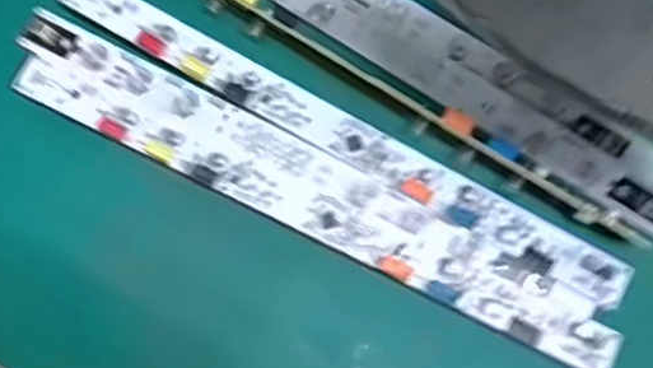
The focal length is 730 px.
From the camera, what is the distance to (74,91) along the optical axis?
0.333 metres

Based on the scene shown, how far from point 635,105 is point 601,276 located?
7.8cm

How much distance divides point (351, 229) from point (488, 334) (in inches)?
3.00

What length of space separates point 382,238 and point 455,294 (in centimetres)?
3.9

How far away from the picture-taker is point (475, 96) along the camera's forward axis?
360 mm

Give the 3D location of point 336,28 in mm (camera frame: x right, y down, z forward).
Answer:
(4, -77, 360)

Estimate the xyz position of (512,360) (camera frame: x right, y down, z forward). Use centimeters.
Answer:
(8.0, 7.7, 33.8)

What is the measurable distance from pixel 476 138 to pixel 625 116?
0.218 feet

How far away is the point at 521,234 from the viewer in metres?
0.345

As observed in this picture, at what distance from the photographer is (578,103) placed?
36.3 centimetres

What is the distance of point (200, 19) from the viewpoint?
35.7 centimetres

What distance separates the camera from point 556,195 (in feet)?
1.150

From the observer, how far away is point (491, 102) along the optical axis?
359 millimetres

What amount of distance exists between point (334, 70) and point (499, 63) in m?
0.079

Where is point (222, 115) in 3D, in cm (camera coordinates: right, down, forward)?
(-5.0, -3.3, 34.2)

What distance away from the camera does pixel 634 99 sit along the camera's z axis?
13.51 inches

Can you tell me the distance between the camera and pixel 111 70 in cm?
34.1

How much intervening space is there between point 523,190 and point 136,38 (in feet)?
0.642
